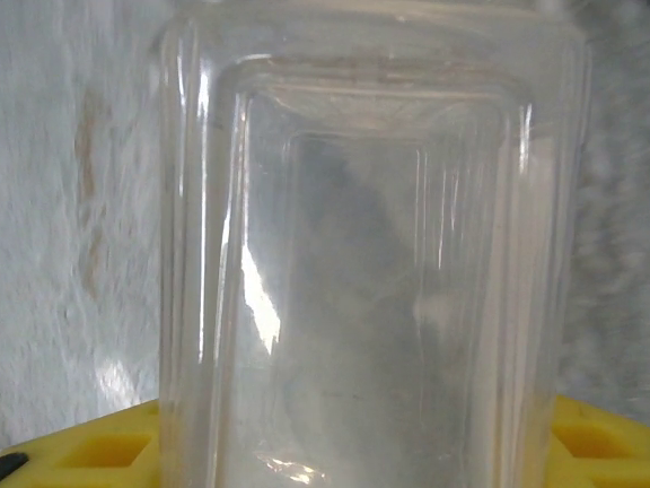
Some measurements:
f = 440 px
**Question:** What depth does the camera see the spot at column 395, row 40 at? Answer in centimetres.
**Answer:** 21.5 cm

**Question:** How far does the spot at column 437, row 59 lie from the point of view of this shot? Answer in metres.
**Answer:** 0.208 m

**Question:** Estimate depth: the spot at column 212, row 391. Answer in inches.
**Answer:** 7.1 in

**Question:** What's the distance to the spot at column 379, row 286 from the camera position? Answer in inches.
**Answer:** 7.1 in

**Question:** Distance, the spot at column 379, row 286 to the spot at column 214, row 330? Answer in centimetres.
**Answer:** 7.0 cm

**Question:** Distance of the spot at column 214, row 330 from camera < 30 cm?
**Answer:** Yep

